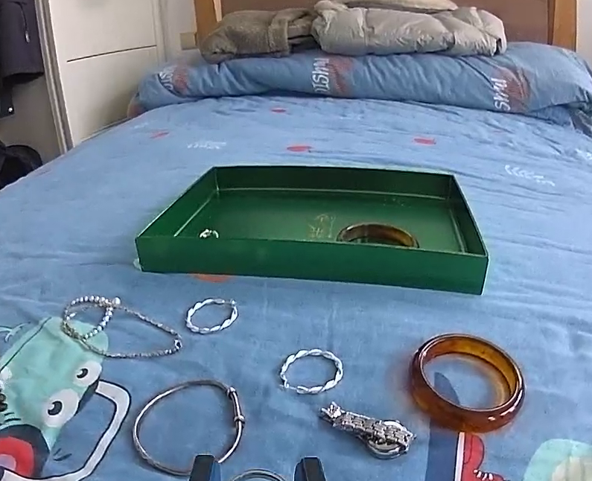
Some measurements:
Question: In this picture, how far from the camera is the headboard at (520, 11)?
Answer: approximately 149.0 cm

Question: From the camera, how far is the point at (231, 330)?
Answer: approximately 32.2 cm

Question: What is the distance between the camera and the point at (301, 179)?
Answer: approximately 56.6 cm

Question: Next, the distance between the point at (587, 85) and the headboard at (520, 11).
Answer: approximately 51.5 cm

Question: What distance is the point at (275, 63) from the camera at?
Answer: approximately 139.6 cm

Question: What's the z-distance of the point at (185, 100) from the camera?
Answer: approximately 147.4 cm

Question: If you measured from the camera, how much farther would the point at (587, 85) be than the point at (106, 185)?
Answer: approximately 49.3 cm

